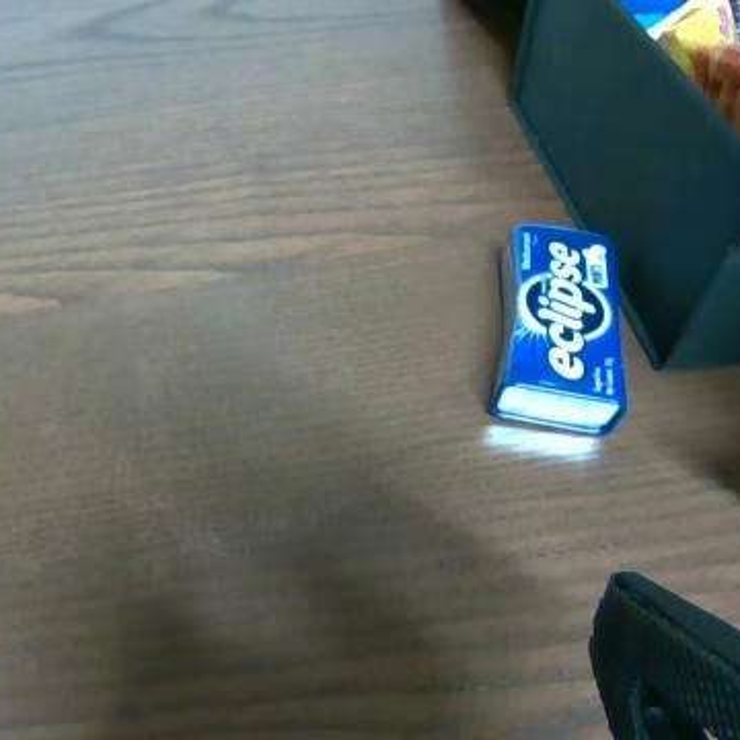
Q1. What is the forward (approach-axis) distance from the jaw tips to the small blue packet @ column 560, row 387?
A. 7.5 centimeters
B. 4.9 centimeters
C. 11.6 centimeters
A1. C

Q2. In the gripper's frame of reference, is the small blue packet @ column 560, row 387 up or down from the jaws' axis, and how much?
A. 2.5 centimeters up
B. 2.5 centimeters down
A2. B

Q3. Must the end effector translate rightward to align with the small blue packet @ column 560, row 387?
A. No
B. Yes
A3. B

